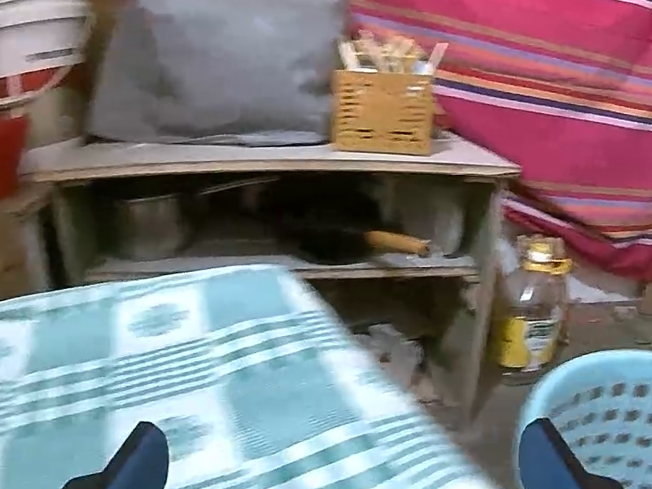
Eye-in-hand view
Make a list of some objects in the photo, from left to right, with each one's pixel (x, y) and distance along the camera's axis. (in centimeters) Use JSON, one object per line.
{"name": "metal pot", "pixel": [152, 227], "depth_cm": 85.3}
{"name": "yellow woven basket", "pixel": [374, 111], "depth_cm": 74.8}
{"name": "plastic oil bottle", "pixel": [531, 323], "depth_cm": 108.4}

